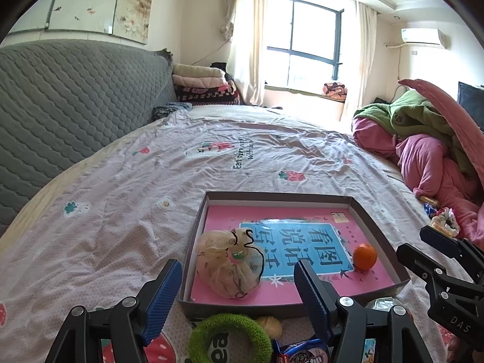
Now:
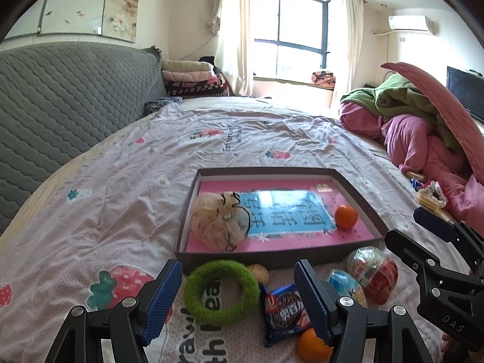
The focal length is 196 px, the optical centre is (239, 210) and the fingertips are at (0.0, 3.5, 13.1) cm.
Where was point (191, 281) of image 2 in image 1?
[197, 335]
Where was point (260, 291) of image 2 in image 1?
[272, 351]
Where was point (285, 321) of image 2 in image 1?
out of view
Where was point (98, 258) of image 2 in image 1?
[93, 292]
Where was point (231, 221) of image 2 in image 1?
[242, 263]
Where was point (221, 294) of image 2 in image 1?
[229, 346]
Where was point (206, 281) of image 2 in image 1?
[213, 334]
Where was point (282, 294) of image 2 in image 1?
[295, 354]
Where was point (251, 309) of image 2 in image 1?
out of view
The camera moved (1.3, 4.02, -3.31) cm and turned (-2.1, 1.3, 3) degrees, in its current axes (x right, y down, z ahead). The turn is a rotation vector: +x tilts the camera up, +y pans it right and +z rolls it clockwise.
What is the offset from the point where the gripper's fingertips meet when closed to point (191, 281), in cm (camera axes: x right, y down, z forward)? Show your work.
Same point in image 1: (197, 335)
Lens distortion: too large to triangulate
Estimated depth ~ 19.2 cm
Right of the camera ~ -5.1 cm
Down from the camera ~ 7.4 cm
From the fingertips = (right, down, depth) - fingertips = (-5.1, 7.4, 19.2) - (0.0, 3.5, 13.1) = (-5.1, 3.9, 6.1) cm
If I closed now, would that point be between the fingertips? no
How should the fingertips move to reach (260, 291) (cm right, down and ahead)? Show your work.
Same point in image 1: (272, 351)
Lens distortion: too large to triangulate
Estimated depth ~ 18.7 cm
Right of the camera ~ 2.1 cm
Down from the camera ~ 8.3 cm
From the fingertips = (right, down, depth) - fingertips = (2.1, 8.3, 18.7) - (0.0, 3.5, 13.1) = (2.1, 4.8, 5.6) cm
If I closed now, would that point be between the fingertips? no
